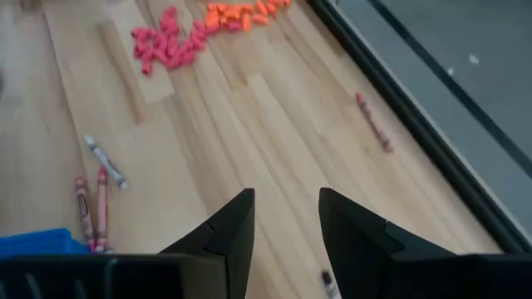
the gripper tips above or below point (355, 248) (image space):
Above
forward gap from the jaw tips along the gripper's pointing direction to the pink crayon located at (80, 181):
183 millimetres
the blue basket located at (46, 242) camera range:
250 millimetres
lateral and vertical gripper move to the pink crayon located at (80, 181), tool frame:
Left by 224 millimetres, then down by 86 millimetres
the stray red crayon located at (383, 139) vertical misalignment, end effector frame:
Down by 51 millimetres
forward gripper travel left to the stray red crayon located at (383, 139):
232 millimetres
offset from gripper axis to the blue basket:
Left by 213 millimetres, then down by 111 millimetres
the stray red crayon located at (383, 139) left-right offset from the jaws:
Right by 142 millimetres
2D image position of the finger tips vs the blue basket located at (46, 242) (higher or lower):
Higher
